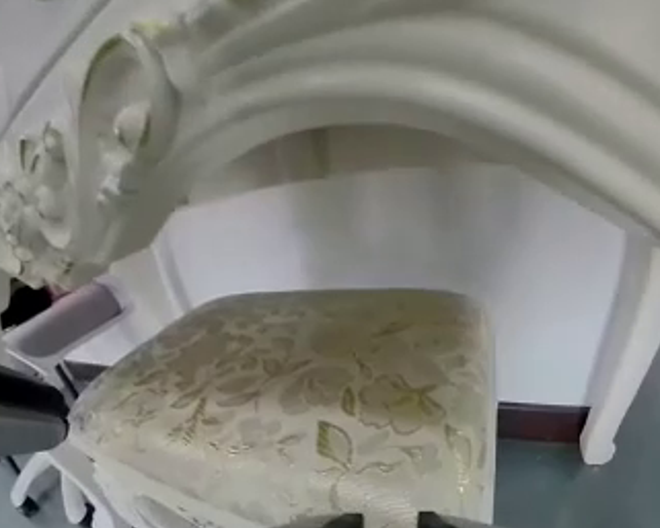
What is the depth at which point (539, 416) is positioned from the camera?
459 millimetres

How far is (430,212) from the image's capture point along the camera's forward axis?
46.2cm

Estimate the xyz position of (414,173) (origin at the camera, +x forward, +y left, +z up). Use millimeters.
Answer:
(455, -118, 135)

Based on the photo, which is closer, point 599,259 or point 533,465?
point 599,259

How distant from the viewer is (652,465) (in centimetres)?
31.4

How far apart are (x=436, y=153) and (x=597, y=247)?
0.271 m

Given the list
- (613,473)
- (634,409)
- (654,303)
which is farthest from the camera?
(634,409)

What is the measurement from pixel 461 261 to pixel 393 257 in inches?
4.28

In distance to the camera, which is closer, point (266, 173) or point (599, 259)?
point (599, 259)

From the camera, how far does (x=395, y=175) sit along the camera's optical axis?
0.467 metres

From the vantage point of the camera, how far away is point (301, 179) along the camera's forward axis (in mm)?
530

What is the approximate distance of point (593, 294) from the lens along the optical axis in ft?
1.252

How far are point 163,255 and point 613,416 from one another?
940 mm

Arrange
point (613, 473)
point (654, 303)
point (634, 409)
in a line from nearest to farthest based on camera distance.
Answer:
1. point (654, 303)
2. point (613, 473)
3. point (634, 409)

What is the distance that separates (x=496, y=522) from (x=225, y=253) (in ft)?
2.372

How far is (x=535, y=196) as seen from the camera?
0.392m

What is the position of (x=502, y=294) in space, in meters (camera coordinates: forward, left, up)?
(0.446, -0.271, -0.037)

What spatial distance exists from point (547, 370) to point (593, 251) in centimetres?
22.5

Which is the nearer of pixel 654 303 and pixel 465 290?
pixel 654 303

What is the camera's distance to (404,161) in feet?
1.492

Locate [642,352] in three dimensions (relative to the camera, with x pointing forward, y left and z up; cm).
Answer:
(28.9, -43.0, -9.0)

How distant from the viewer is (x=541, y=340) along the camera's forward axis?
43.4 centimetres

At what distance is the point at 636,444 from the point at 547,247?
485 mm
